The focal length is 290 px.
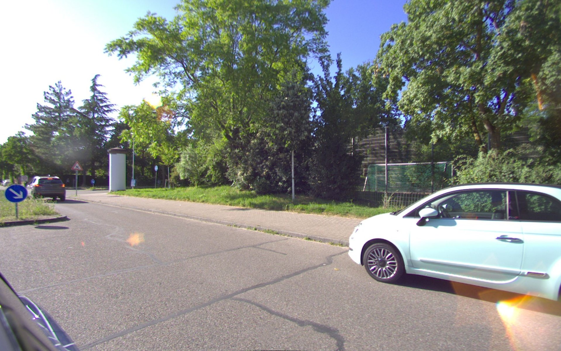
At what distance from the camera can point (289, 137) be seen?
42.3 feet

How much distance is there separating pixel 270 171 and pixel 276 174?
748mm

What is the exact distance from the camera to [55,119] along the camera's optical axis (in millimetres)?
50027

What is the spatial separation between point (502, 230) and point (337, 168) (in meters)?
9.72

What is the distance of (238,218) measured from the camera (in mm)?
10883

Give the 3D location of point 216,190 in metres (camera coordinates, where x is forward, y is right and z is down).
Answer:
(19.48, -4.01, 1.06)

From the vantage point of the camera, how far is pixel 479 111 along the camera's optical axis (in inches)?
326

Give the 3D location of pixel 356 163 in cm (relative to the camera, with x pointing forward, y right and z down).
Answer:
(1329, 368, -51)

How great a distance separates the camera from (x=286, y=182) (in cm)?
1544

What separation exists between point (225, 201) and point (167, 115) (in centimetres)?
581

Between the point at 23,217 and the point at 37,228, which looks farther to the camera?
the point at 23,217

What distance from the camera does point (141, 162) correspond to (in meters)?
54.8

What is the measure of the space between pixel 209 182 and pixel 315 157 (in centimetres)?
1067

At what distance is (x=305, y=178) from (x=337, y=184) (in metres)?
2.40

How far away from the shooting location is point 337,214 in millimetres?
10772

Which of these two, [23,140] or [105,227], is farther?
[23,140]

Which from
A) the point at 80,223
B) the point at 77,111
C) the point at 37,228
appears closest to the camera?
the point at 37,228

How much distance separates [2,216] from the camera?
1001 cm

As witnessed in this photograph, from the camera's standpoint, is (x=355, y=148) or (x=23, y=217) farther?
(x=355, y=148)

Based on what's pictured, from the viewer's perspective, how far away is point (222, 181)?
20.8 m

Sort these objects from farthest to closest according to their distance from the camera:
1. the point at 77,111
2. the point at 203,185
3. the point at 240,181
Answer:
the point at 77,111, the point at 203,185, the point at 240,181

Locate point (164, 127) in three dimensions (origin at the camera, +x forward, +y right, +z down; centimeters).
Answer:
(1795, -691, -280)

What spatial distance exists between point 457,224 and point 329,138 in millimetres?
10507
